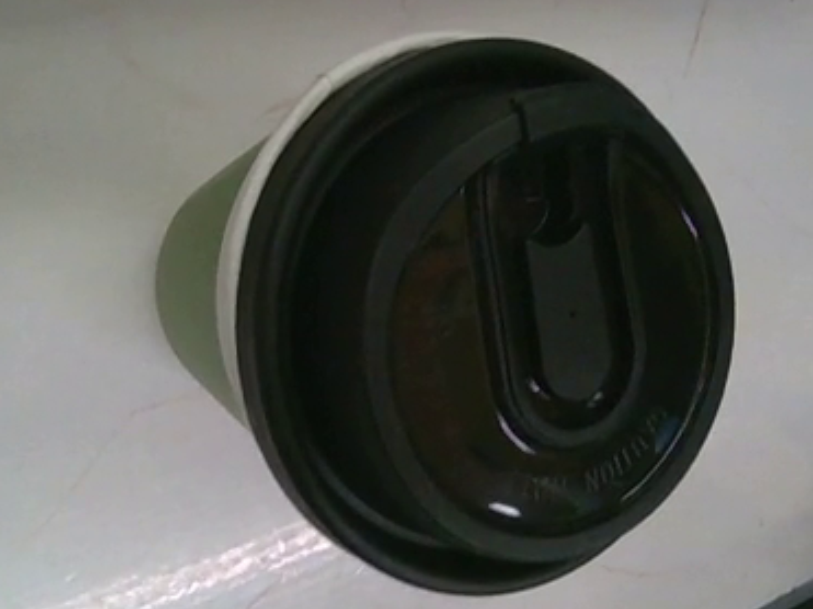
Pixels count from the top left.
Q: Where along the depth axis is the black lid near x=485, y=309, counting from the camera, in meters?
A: about 0.122 m
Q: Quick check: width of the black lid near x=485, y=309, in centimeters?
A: about 7.7 cm
